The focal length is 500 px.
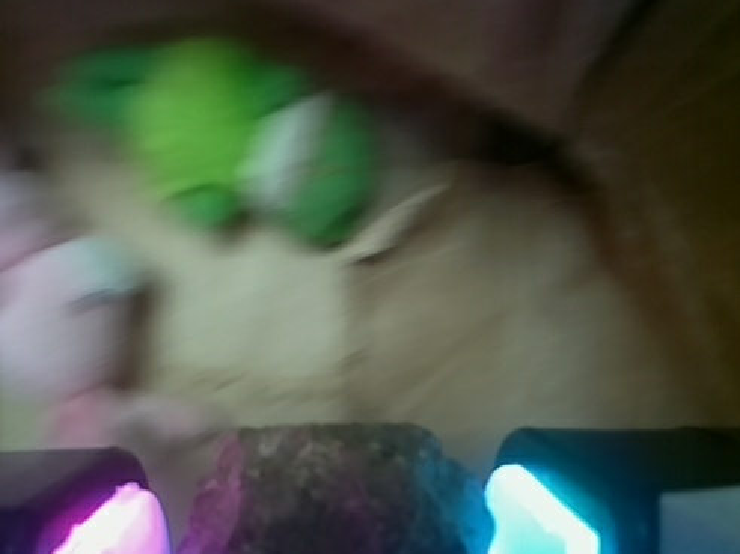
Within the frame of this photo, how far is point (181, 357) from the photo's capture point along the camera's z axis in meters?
0.133

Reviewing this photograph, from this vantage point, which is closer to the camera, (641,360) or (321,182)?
(321,182)

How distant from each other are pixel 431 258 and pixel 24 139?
12.3 cm

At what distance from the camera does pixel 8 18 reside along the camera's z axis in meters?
0.134

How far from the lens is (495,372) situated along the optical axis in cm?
14.5

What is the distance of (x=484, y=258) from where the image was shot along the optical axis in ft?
0.484

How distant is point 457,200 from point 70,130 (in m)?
0.114

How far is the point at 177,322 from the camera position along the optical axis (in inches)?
5.27

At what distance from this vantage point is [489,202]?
0.490 ft

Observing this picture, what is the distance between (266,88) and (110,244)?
6.2 cm

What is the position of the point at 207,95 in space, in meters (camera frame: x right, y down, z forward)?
(-0.037, -0.042, 0.111)

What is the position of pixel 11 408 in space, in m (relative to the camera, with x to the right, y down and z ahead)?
(-0.099, 0.036, 0.123)

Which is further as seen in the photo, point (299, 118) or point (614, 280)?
point (614, 280)

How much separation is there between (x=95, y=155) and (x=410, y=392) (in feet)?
0.371

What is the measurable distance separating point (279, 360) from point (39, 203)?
0.264 ft

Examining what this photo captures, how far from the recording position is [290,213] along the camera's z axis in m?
0.117

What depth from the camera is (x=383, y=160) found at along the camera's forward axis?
0.473 ft

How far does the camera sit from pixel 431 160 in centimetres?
14.7

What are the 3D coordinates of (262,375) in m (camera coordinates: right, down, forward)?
(-0.029, 0.027, 0.136)

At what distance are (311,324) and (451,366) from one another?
0.042m
